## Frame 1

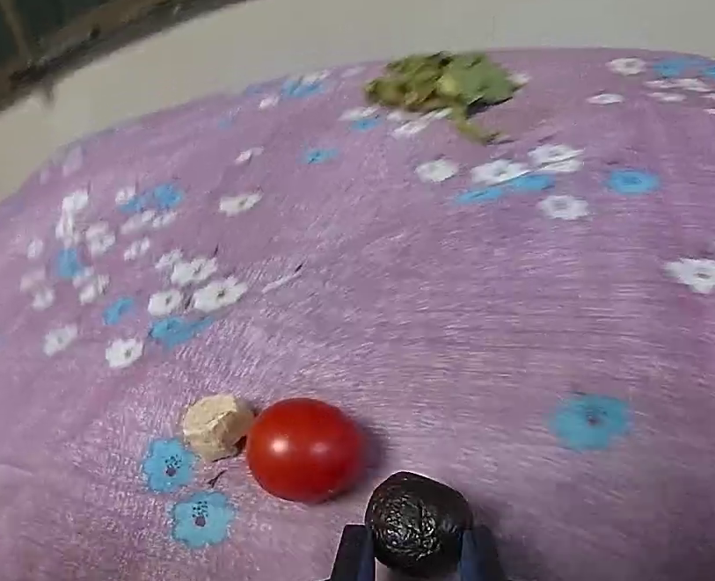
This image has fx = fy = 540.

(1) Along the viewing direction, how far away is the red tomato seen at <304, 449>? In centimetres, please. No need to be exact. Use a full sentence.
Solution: The red tomato seen at <304, 449> sits 13cm from the camera.
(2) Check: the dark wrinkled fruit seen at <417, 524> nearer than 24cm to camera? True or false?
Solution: True
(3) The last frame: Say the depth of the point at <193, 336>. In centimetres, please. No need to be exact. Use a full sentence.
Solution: From the lens, the point at <193, 336> is about 22cm away.
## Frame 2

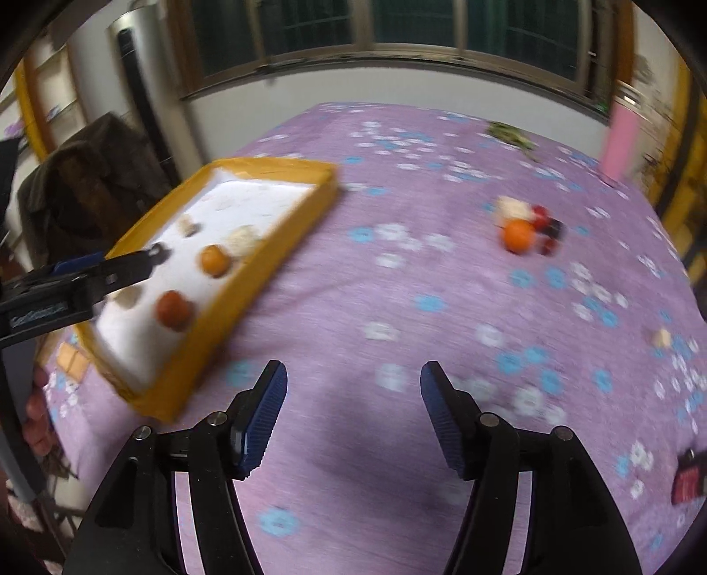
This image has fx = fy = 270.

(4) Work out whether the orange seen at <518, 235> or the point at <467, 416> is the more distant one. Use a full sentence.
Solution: Given the orange seen at <518, 235> and the point at <467, 416>, the farther one from the lens is the orange seen at <518, 235>.
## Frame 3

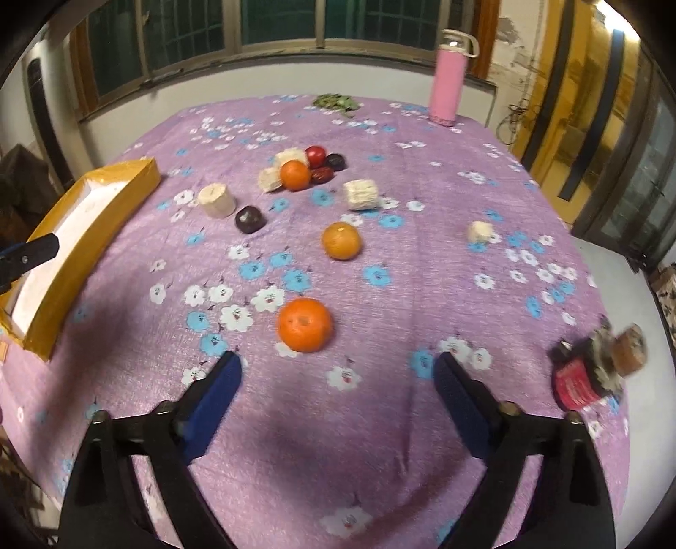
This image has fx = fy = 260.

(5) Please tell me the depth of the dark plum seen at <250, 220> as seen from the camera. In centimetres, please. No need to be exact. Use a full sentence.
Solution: The depth of the dark plum seen at <250, 220> is 22cm.
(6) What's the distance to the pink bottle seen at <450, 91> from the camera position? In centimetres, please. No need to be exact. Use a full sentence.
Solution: The scene depth at the pink bottle seen at <450, 91> is 40cm.
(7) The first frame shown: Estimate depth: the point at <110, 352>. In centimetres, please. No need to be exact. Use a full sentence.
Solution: The depth of the point at <110, 352> is 23cm.
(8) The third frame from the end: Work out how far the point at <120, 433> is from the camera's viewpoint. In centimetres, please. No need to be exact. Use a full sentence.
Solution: The point at <120, 433> has a depth from the camera of 19cm.
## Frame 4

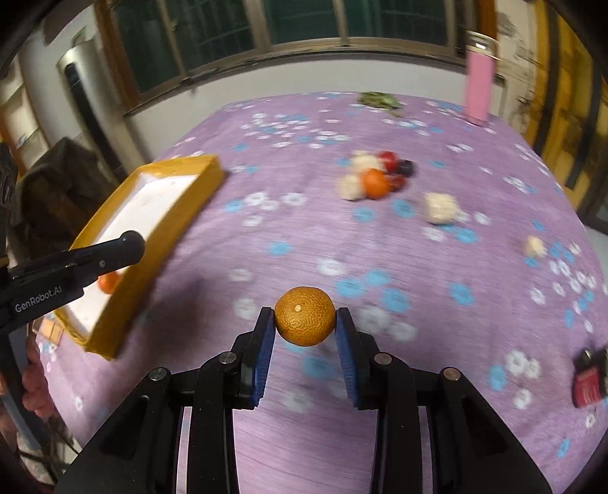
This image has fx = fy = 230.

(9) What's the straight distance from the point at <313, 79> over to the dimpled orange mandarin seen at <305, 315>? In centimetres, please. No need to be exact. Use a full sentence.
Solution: The actual distance between the point at <313, 79> and the dimpled orange mandarin seen at <305, 315> is close to 133cm.
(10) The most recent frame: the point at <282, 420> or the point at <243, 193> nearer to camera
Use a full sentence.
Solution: Between the point at <243, 193> and the point at <282, 420>, the nearer to the camera turns out to be the point at <282, 420>.
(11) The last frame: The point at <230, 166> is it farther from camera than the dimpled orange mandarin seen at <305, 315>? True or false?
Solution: True
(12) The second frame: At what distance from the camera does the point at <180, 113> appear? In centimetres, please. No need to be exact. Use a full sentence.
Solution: Seen from the camera, the point at <180, 113> lies at a depth of 124cm.
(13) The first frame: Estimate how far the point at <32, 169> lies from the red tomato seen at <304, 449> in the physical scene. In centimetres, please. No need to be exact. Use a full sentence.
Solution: A straight line from the red tomato seen at <304, 449> to the point at <32, 169> would be 171cm long.
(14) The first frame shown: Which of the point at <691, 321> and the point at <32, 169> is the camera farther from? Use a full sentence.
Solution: Of the point at <691, 321> and the point at <32, 169>, the camera is farther from the point at <32, 169>.
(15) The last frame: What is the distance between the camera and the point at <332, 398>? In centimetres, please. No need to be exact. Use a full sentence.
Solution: The distance between the camera and the point at <332, 398> comes out to 14cm.
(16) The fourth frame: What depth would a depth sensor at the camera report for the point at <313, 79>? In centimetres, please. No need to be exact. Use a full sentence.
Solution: The point at <313, 79> sits 101cm from the camera.
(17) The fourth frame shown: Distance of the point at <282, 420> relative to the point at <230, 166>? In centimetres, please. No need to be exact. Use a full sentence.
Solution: distance from the point at <230, 166> to the point at <282, 420> is roughly 36cm
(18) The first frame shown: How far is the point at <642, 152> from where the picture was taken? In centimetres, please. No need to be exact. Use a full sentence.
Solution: The distance between the camera and the point at <642, 152> comes out to 26cm.
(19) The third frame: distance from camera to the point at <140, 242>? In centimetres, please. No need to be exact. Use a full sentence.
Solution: The picture puts the point at <140, 242> at a depth of 23cm.
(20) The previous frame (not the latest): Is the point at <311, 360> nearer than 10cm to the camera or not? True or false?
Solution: False
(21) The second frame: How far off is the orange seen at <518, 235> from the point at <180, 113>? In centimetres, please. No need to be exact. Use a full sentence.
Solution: The distance separating the point at <180, 113> and the orange seen at <518, 235> is roughly 202cm.
